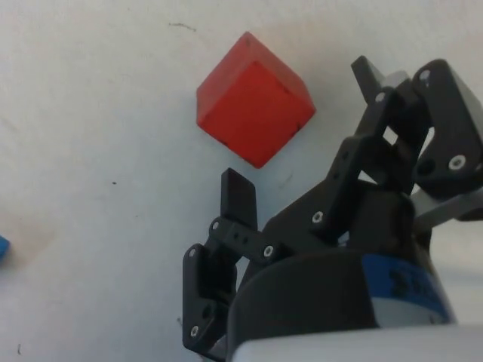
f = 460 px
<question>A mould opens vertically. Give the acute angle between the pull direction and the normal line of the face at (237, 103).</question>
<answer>approx. 2 degrees</answer>
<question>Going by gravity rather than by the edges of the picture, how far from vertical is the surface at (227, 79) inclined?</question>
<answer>approx. 0 degrees</answer>
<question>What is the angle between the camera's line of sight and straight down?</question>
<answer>approx. 34 degrees</answer>
